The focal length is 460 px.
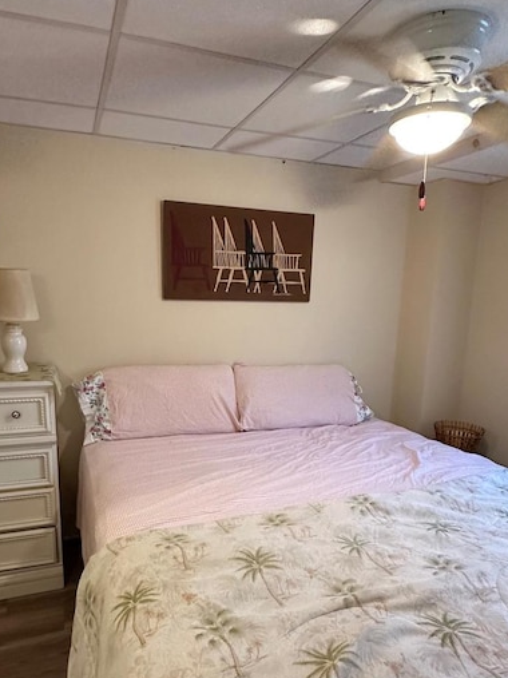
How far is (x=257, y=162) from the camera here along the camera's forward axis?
2902 mm

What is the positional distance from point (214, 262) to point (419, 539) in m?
1.91

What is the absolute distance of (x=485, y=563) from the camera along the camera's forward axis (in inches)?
52.4

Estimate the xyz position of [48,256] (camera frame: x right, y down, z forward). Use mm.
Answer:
(-1118, -431, 2471)

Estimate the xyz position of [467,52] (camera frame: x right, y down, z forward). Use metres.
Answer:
(0.64, -0.85, 1.56)

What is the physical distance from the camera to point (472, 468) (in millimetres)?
2148

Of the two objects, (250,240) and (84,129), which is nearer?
(84,129)

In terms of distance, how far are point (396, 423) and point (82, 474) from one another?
2.39m

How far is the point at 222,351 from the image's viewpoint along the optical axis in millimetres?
2915

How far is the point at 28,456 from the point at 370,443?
68.5 inches

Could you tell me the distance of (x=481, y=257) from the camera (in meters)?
3.28

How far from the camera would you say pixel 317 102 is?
2.06 m

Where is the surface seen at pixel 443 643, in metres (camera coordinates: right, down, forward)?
(0.43, 0.70, 1.00)

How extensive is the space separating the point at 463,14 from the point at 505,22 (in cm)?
16

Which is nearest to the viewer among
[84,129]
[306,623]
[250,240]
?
[306,623]

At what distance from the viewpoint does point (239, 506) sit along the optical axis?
1.66 metres

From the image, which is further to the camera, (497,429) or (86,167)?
(497,429)

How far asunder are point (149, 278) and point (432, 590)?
2.13 m

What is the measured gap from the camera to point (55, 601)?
6.72ft

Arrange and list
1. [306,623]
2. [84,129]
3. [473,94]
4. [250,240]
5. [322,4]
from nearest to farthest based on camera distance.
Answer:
[306,623], [322,4], [473,94], [84,129], [250,240]

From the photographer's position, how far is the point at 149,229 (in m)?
2.68

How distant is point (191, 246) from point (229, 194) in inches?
15.4

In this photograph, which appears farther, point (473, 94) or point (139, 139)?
point (139, 139)
